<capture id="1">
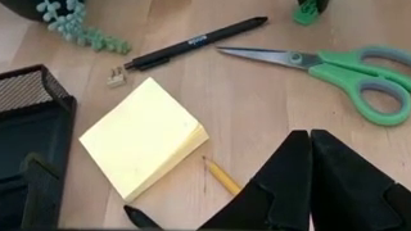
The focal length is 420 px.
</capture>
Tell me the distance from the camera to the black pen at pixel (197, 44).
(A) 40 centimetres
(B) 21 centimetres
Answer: (A)
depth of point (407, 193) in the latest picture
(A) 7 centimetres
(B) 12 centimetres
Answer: (A)
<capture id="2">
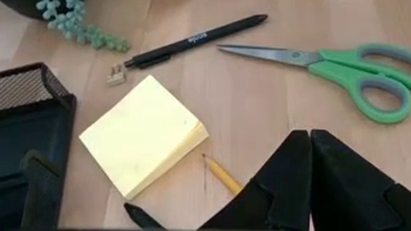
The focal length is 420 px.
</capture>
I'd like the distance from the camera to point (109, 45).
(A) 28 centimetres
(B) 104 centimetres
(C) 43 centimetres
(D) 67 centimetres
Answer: (C)
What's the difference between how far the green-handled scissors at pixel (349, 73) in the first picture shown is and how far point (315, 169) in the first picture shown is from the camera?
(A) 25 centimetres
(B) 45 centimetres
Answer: (A)
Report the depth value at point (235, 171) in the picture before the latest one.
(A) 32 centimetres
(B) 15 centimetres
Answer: (A)
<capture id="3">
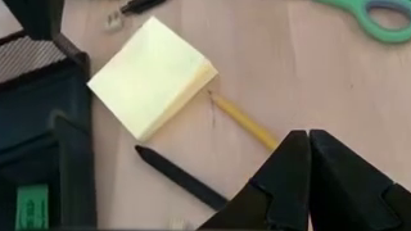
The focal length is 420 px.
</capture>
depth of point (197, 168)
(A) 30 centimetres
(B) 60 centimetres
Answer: (A)
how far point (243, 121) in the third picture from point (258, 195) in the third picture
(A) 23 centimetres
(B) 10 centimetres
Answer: (A)
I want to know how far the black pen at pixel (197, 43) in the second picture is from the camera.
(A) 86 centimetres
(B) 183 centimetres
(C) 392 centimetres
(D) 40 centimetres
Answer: (D)
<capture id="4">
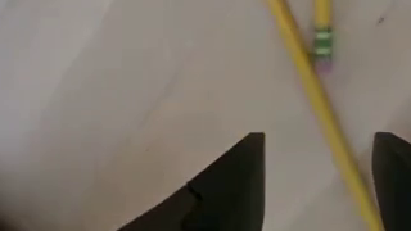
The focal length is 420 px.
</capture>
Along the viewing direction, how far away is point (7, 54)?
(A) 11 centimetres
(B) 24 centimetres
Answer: (B)
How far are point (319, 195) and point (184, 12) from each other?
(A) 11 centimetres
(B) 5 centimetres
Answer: (A)
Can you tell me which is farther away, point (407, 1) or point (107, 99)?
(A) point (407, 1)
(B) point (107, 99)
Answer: (B)
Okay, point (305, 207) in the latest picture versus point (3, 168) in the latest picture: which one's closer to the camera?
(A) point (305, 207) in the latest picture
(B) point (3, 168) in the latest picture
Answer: (A)
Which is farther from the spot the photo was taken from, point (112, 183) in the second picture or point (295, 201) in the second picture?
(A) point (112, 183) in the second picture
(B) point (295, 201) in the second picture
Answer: (A)
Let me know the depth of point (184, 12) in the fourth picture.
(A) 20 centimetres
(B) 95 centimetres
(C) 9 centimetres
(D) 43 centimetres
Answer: (A)
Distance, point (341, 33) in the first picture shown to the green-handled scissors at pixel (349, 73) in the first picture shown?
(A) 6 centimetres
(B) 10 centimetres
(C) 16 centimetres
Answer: (A)
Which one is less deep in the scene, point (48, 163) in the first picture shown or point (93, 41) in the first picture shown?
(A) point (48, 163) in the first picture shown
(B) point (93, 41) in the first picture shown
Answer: (A)
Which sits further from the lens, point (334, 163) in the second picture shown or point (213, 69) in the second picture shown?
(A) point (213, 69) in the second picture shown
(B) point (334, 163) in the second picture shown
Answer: (A)
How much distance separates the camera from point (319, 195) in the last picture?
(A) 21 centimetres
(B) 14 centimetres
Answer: (A)
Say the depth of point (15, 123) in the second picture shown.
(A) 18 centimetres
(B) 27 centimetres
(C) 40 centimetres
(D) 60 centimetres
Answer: (C)
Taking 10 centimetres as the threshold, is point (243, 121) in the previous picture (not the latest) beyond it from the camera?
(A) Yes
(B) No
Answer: (A)
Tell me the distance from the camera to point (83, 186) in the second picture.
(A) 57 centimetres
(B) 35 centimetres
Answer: (B)
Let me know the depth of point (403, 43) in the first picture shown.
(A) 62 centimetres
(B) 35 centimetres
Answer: (B)
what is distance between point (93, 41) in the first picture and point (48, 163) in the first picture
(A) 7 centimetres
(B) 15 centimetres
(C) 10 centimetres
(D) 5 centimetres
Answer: (B)
